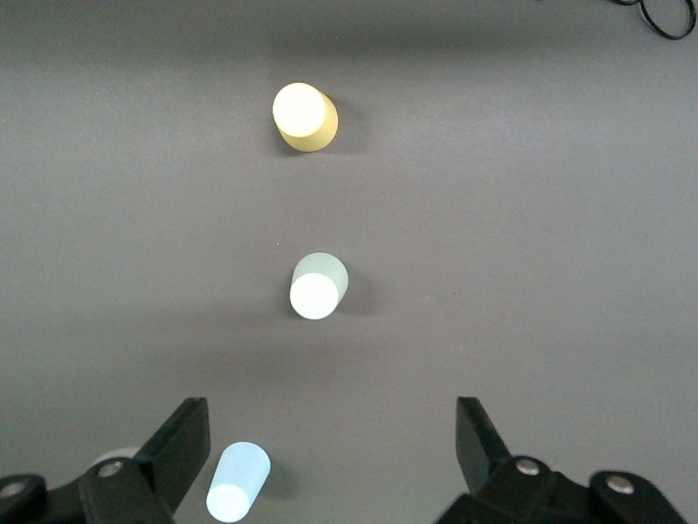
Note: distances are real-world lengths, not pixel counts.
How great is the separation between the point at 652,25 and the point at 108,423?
2.970 feet

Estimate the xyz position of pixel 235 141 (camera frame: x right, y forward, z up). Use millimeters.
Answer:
(-151, 544, 158)

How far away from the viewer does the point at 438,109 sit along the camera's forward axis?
532 mm

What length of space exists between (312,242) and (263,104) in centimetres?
18.8

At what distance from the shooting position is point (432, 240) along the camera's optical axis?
1.846 feet

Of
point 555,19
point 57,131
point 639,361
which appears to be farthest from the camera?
point 639,361

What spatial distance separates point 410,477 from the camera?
629 millimetres

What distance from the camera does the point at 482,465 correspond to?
0.386 ft

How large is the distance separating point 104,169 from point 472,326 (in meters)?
0.540

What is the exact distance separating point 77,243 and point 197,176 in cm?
19.6

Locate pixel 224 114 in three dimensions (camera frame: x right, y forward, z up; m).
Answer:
(-0.164, 0.539, 0.192)

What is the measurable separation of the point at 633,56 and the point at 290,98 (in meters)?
0.425

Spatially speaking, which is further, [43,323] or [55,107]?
[43,323]

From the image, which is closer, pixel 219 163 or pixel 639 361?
pixel 219 163

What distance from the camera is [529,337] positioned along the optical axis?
23.03 inches

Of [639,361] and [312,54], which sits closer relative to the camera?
[312,54]

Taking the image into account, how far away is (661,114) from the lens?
52.7 centimetres

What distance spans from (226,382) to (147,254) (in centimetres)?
21.1

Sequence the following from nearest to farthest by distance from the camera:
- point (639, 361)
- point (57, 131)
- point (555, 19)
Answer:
1. point (555, 19)
2. point (57, 131)
3. point (639, 361)

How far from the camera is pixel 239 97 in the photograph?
0.535m

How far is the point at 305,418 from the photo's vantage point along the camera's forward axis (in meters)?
0.615

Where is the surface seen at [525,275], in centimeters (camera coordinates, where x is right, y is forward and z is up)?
(23.4, 56.9, -1.6)

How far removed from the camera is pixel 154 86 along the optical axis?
53.4 cm
